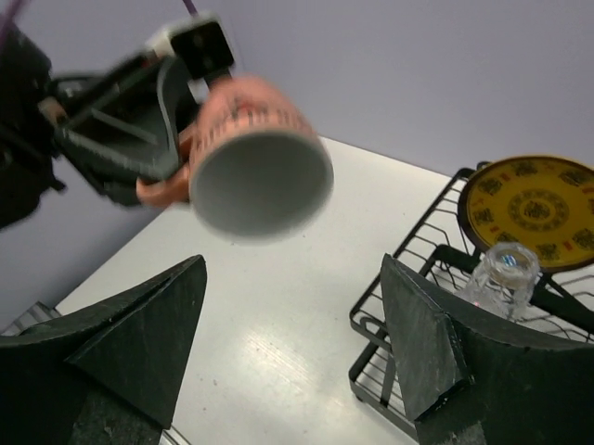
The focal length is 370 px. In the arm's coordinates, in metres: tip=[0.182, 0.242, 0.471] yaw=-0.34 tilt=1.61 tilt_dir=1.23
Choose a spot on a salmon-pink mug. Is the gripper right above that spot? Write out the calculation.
Salmon-pink mug: at (263, 175)
Going straight down, the gripper lands: below the picture
Offset right in the picture ≈ -0.014 m
Offset up in the picture ≈ 0.048 m
Picture right, in the arm's axes = (cos(yaw), sin(yaw)) = (cos(-0.34), sin(-0.34)) = (0.943, -0.333)
Picture up, in the arm's axes = (-sin(yaw), cos(yaw)) = (0.333, 0.943)
Move = offset right × picture right + offset up × picture up = -0.014 × (0.943, -0.333) + 0.048 × (0.333, 0.943) = (0.003, 0.050) m
New position = tip + move = (0.182, 0.242) + (0.003, 0.050) = (0.185, 0.292) m
Distance to move = √(0.003² + 0.050²) = 0.050 m
Lined up (within 0.02 m)? 0.050 ≥ 0.02, so no
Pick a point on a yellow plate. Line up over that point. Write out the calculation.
Yellow plate: at (533, 201)
Going straight down, the gripper lands: below the picture
Offset right in the picture ≈ 0.218 m
Offset up in the picture ≈ 0.185 m
Picture right, in the arm's axes = (cos(yaw), sin(yaw)) = (cos(-0.34), sin(-0.34)) = (0.943, -0.333)
Picture up, in the arm's axes = (-sin(yaw), cos(yaw)) = (0.333, 0.943)
Move = offset right × picture right + offset up × picture up = 0.218 × (0.943, -0.333) + 0.185 × (0.333, 0.943) = (0.267, 0.102) m
New position = tip + move = (0.182, 0.242) + (0.267, 0.102) = (0.449, 0.344) m
Distance to move = √(0.267² + 0.102²) = 0.286 m
Lined up before the move (within 0.02 m)? 0.286 ≥ 0.02, so no
